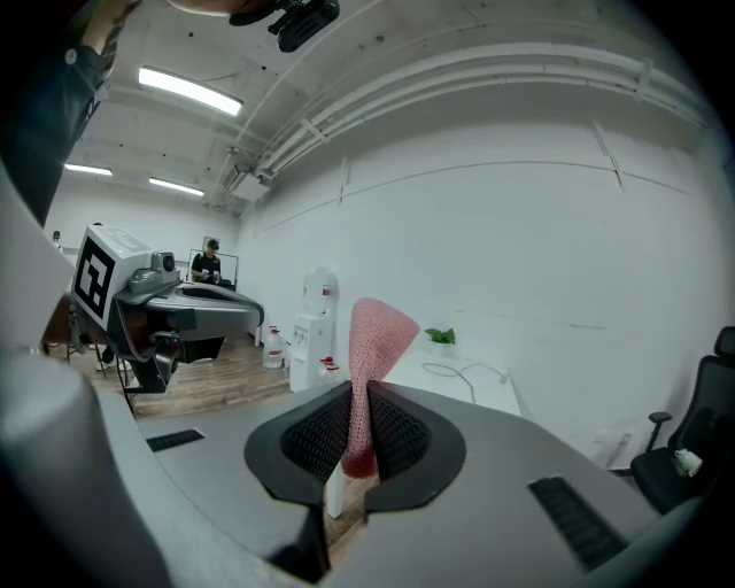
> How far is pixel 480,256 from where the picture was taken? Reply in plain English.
The range from the camera to pixel 480,256 is 102.4 centimetres.
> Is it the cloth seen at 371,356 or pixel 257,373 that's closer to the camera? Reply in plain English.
Of the two, the cloth seen at 371,356 and pixel 257,373, the one nearest the camera is the cloth seen at 371,356.
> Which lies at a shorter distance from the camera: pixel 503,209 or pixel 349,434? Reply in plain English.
Of the two, pixel 503,209 and pixel 349,434, the one nearest the camera is pixel 349,434.
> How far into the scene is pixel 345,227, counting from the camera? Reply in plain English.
Pixel 345,227 has a depth from the camera of 177.1 centimetres.
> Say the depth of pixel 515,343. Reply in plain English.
Pixel 515,343 appears at a camera distance of 85.8 centimetres.
